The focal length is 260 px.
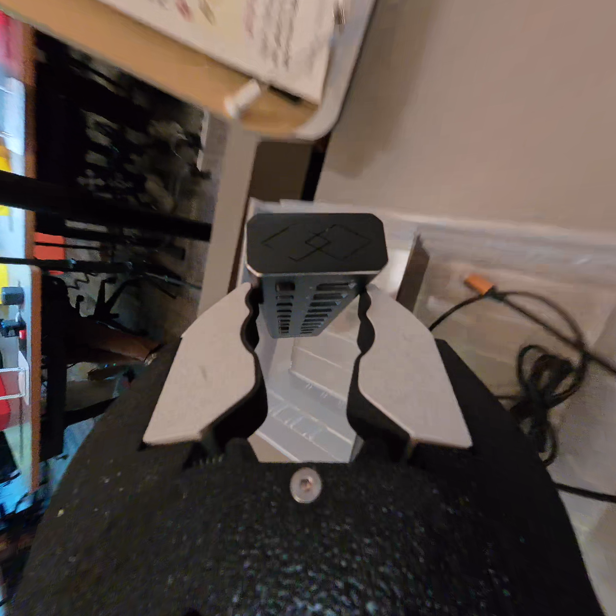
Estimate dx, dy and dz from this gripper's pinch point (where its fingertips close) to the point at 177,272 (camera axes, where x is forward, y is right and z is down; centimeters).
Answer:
(147.9, -81.8, -21.2)

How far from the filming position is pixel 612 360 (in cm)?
18.8

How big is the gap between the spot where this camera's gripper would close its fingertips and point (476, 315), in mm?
176

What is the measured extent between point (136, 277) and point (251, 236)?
7.273ft

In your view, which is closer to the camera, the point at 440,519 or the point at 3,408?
the point at 440,519

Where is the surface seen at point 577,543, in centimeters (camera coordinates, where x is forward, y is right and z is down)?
(4.5, 4.7, 4.1)

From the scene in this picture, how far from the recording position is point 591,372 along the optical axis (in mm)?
195

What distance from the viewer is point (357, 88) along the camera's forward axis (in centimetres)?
27.6

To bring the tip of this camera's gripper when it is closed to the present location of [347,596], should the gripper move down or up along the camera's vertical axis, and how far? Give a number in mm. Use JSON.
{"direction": "down", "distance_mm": 52}

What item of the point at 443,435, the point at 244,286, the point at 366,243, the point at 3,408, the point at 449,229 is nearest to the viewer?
the point at 443,435

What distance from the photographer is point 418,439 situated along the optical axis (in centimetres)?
6.1

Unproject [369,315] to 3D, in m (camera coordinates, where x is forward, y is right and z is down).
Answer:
(0.101, 0.024, 0.003)

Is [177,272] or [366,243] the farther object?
[177,272]

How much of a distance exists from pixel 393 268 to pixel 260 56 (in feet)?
0.631

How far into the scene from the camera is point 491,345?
0.226 metres

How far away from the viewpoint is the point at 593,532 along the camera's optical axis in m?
0.199

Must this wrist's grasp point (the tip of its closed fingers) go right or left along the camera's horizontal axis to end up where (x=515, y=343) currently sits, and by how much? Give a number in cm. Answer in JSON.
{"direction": "right", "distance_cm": 17.5}

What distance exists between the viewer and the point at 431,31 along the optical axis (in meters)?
0.235

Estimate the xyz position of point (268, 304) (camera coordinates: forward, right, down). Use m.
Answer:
(0.127, -0.019, -0.002)

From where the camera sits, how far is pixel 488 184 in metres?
0.221

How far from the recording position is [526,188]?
0.682 ft

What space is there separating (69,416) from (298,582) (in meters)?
2.373

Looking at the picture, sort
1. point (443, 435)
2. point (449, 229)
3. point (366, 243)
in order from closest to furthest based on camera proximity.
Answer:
point (443, 435) < point (366, 243) < point (449, 229)

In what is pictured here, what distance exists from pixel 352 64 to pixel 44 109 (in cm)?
131.1

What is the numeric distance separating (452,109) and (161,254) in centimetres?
183.7

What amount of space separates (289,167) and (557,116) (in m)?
0.254

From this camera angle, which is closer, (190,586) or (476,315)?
(190,586)
